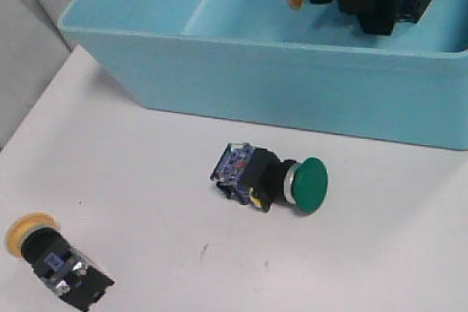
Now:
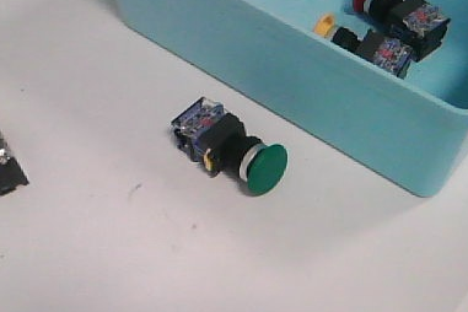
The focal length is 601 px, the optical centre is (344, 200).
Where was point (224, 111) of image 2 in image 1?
[251, 148]
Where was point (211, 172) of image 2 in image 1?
[263, 208]
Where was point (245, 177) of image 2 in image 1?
[292, 200]
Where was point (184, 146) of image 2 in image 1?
[231, 195]
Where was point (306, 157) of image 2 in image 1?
[344, 158]
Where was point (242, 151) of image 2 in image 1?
[281, 178]
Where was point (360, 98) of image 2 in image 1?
[365, 82]
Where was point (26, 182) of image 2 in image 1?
[111, 282]
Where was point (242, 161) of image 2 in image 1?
[284, 187]
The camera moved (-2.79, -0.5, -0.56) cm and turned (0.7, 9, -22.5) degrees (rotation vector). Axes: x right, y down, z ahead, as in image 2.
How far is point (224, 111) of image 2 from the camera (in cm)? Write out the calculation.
In image 1: (251, 148)
Lens distortion: small
Without the rotation = (251, 148) rotated by (-0.7, -9, 22.5) degrees = (181, 102)
Shift in x = 181 - 224 = -43 px
Pixels from centre = 181 - 344 = -163 px
Depth = (focal length * move right - pixels from centre * move ahead) / shift = (601 * (-2.79) - (-163) * (-0.56)) / (-43) = (-1676.79 - 91.28) / (-43) = -1768.07 / (-43) = 41.1 cm
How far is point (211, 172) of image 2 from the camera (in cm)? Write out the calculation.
In image 1: (263, 208)
Lens distortion: small
Without the rotation = (263, 208) rotated by (-0.7, -9, 22.5) degrees = (168, 164)
Shift in x = 168 - 211 = -43 px
Pixels from centre = 168 - 344 = -176 px
Depth = (focal length * move right - pixels from centre * move ahead) / shift = (601 * (-2.79) - (-176) * (-0.56)) / (-43) = (-1676.79 - 98.56) / (-43) = -1775.35 / (-43) = 41.3 cm
